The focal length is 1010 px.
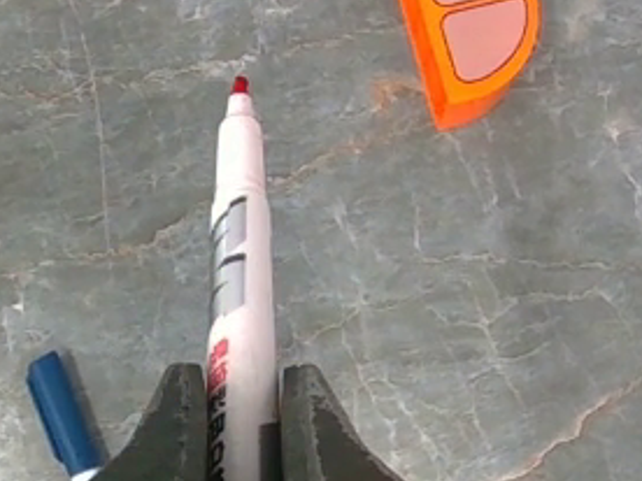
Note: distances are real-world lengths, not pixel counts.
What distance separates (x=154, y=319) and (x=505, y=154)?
0.137 meters

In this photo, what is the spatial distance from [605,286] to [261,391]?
9.65 inches

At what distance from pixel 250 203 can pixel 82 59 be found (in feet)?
0.731

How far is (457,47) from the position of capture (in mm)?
334

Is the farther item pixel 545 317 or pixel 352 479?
pixel 545 317

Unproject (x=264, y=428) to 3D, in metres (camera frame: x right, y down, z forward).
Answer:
(-0.007, 0.024, 0.125)

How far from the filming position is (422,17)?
34.0 cm

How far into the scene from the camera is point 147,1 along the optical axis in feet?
1.213

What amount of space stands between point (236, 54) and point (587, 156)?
13.0 cm

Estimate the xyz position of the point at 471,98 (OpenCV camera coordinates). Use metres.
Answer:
(0.048, -0.046, 0.331)

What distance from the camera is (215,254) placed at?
0.158 meters

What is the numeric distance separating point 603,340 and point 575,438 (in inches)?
1.37

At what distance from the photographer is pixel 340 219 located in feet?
1.166

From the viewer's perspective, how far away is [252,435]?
0.123 m

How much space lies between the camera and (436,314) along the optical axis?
1.147 feet

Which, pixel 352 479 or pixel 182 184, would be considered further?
pixel 182 184

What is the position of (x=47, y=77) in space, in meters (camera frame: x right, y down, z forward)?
(-0.100, -0.059, 0.364)

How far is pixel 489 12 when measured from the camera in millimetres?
337

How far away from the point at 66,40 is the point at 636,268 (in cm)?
21.9

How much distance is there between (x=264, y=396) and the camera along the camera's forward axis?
0.430 ft
